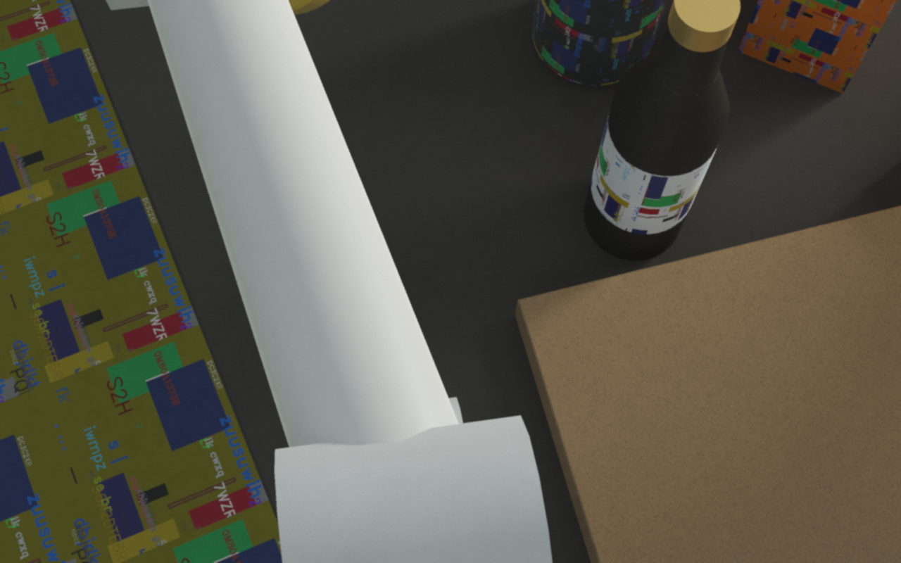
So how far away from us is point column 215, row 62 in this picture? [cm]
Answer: around 45.7cm
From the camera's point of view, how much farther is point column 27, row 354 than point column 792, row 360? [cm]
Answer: around 77.6cm
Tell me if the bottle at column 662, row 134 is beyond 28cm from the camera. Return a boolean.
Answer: true
